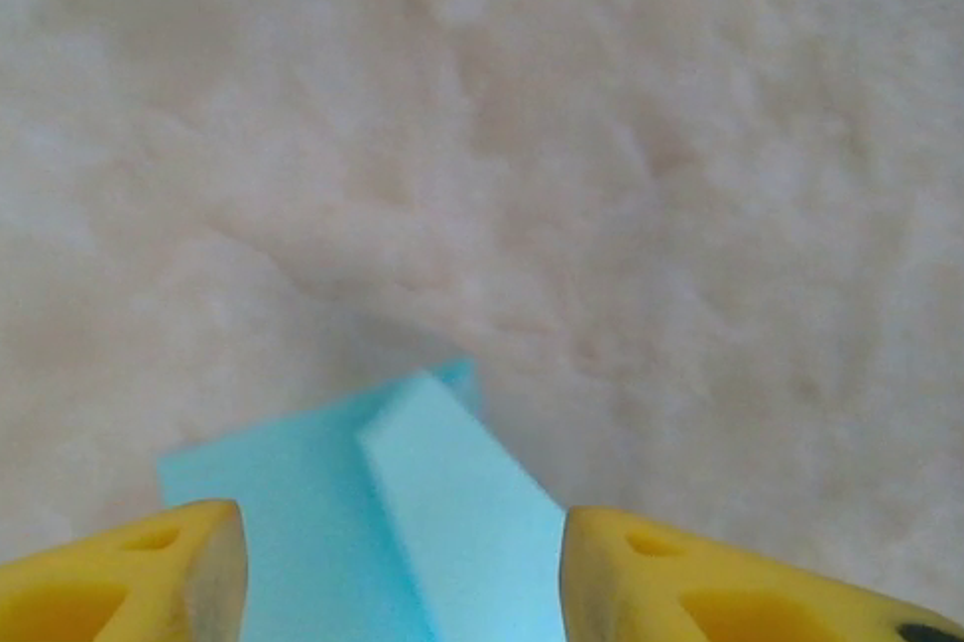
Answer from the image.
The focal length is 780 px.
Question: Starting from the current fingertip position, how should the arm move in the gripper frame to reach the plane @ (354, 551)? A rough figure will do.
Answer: Left: 13 millimeters; down: 92 millimeters; forward: 85 millimeters.

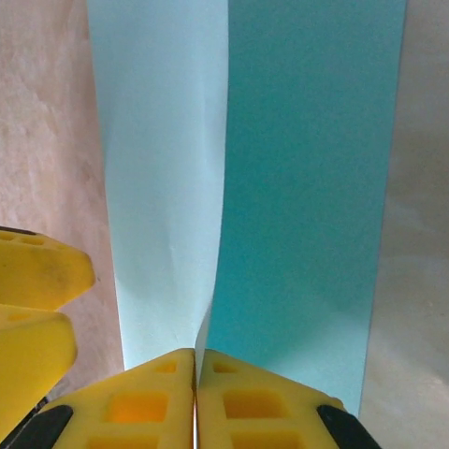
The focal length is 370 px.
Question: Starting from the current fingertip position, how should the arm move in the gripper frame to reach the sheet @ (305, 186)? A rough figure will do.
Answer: Right: 32 millimeters; up: 37 millimeters; forward: 33 millimeters.

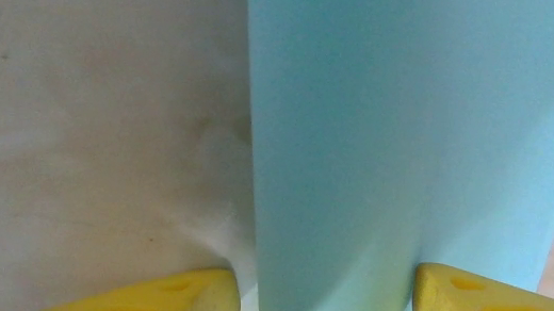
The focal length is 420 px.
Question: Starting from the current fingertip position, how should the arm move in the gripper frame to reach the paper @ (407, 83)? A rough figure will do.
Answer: Right: 17 millimeters; up: 45 millimeters; forward: 6 millimeters.

